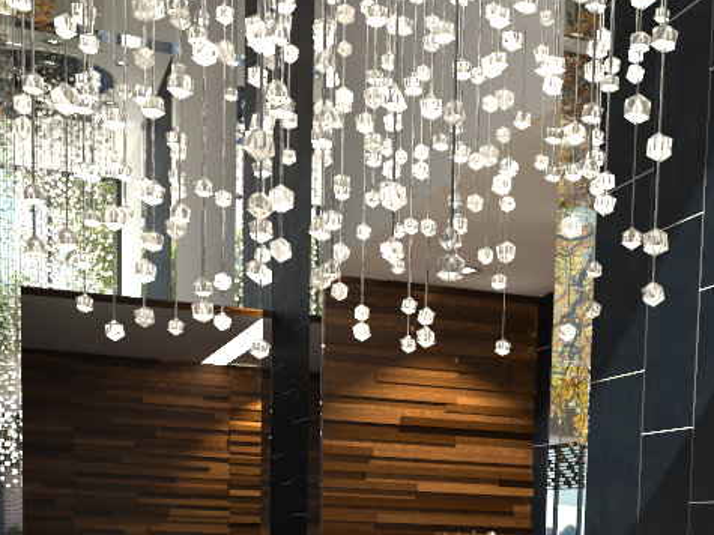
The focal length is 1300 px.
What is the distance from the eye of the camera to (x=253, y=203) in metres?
2.24

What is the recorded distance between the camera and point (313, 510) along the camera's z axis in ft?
24.6

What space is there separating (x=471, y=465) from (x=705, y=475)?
434 cm

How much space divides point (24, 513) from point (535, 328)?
521cm

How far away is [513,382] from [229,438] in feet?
14.4

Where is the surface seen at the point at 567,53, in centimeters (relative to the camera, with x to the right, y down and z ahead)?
(69, -67, 456)

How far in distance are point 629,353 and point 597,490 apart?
432 millimetres

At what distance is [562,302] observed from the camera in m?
4.37

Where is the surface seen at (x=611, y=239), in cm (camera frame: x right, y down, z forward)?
(76, -9, 408)

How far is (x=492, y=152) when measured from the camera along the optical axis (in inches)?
119

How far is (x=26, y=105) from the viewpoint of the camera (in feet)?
8.53

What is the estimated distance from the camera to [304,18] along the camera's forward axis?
8.43 meters

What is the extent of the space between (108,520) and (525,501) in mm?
4754

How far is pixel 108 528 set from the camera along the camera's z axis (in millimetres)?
11185

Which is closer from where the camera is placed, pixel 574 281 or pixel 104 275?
pixel 574 281

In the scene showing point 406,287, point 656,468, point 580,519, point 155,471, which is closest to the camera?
point 656,468

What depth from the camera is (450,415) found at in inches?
301

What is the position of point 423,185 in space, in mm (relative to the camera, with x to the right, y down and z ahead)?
(288, -335, 5953)

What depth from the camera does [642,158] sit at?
3939mm

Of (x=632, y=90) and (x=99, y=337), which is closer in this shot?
(x=632, y=90)

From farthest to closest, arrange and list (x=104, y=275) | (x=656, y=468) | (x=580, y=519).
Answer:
(x=104, y=275) → (x=580, y=519) → (x=656, y=468)

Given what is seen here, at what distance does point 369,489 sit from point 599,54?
5.17 m
